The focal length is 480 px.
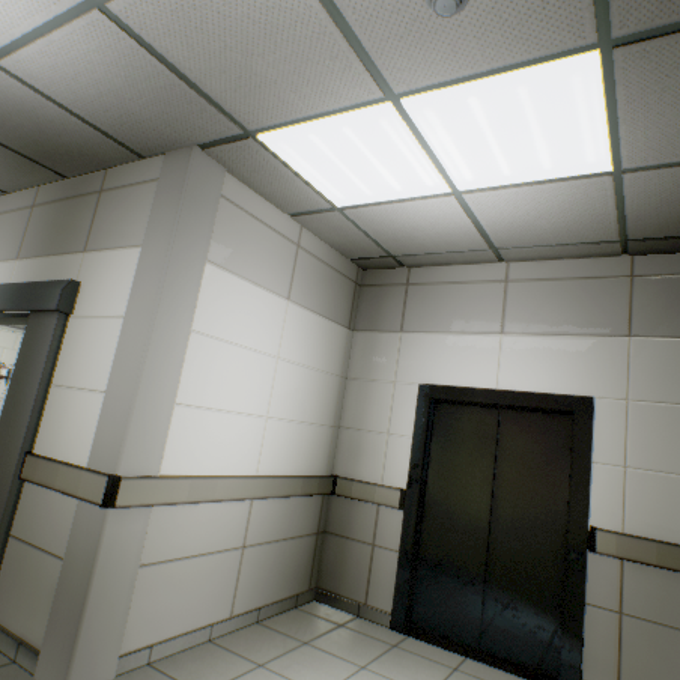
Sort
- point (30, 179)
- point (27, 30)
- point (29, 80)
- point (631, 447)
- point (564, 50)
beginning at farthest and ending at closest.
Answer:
point (30, 179) > point (631, 447) > point (29, 80) > point (27, 30) > point (564, 50)

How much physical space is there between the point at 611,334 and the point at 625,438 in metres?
0.81

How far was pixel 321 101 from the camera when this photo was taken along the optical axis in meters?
2.60

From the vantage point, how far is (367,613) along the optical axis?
4.25 metres

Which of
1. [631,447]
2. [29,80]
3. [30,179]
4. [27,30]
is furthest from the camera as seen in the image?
[30,179]

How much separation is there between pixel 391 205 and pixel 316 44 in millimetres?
1531

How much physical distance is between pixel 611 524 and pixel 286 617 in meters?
2.71

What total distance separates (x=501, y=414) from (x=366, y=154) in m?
2.49

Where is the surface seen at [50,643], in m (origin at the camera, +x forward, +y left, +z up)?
(2.84, 1.61, -1.70)

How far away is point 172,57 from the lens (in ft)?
8.14

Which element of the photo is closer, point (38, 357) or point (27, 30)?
point (27, 30)

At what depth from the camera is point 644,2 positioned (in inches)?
67.4

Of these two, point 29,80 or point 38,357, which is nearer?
point 29,80

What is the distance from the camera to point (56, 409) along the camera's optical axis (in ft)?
11.2

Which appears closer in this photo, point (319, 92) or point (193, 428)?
point (319, 92)

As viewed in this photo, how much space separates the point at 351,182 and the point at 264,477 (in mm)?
2366

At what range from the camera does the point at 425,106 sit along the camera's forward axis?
2483 millimetres

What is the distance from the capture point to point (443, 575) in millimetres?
4097

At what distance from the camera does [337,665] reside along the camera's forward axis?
3364mm

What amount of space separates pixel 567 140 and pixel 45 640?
4.04m

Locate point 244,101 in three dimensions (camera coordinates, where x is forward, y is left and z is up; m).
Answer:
(2.72, 0.52, 1.33)

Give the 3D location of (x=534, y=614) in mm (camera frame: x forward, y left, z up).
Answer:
(3659, -1520, -2129)

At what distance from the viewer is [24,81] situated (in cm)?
293
